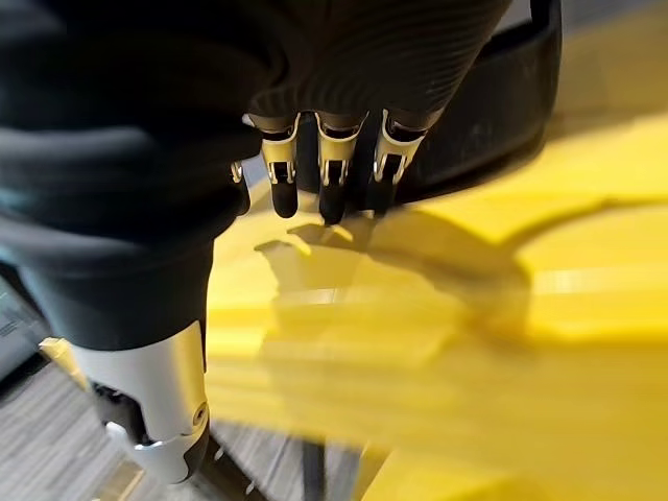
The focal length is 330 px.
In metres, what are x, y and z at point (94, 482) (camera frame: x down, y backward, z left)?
(0.559, -0.863, 0.577)

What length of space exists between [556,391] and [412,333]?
4.8 centimetres

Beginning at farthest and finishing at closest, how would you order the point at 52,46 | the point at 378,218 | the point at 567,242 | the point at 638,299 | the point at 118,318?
the point at 378,218 → the point at 567,242 → the point at 638,299 → the point at 118,318 → the point at 52,46

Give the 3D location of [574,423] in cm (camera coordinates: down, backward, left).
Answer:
(5.3, -11.3, -8.8)

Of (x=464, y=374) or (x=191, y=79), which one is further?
(x=464, y=374)

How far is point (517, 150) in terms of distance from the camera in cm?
20.0

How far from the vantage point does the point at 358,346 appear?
132 millimetres

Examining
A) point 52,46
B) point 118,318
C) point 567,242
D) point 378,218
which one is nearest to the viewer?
point 52,46

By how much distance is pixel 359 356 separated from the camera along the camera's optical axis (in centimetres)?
13.3

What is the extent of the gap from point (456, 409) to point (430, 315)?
41 millimetres

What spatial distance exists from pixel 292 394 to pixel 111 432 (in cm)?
9.3

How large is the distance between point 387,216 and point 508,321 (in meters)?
0.10

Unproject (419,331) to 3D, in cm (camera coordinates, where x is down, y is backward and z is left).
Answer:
(2.4, -12.2, -3.8)

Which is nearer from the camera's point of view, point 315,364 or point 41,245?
point 41,245

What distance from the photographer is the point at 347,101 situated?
8.7 cm

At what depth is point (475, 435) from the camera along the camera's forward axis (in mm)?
134

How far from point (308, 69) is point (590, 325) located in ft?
0.34

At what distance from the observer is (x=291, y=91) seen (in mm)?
81

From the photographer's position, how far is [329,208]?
7.29 inches

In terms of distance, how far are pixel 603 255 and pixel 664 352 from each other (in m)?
0.04

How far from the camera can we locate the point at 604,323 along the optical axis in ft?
0.31

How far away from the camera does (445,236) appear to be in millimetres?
155
